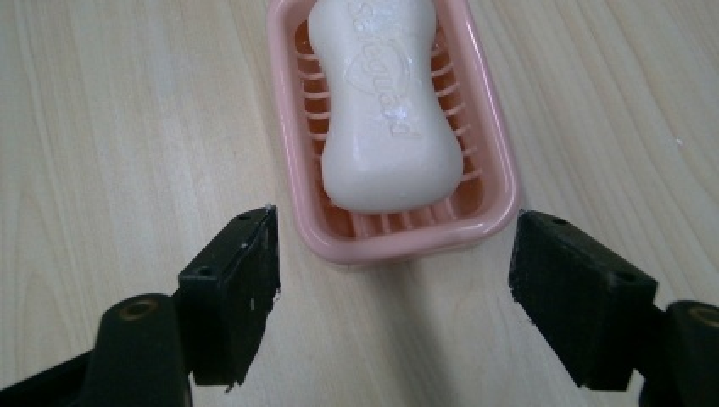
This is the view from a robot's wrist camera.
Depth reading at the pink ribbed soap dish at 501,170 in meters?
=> 0.137 metres.
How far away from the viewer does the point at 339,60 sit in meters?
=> 0.131 metres.
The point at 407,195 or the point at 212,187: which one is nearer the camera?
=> The point at 407,195.
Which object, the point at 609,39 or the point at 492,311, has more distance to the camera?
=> The point at 609,39.
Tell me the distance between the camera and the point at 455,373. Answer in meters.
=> 0.153 metres.
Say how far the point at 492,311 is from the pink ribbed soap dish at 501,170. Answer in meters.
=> 0.062 metres.
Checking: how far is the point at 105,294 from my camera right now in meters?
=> 0.165 metres.
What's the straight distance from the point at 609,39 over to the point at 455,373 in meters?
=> 0.178 metres.
